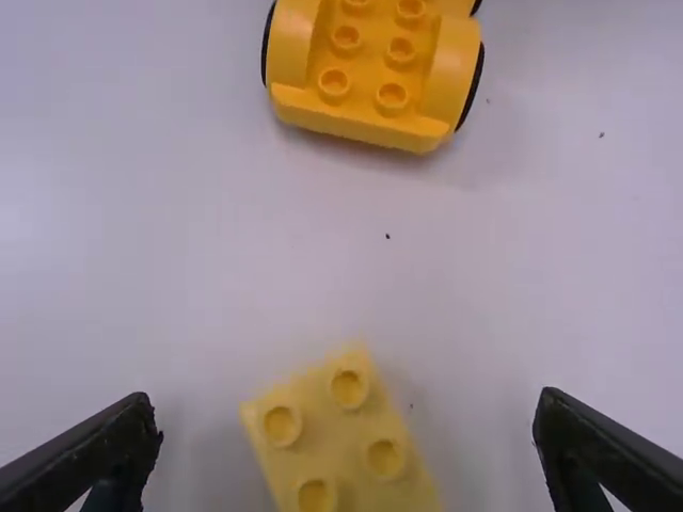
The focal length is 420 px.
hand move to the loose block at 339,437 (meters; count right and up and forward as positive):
-0.001, -0.003, -0.004
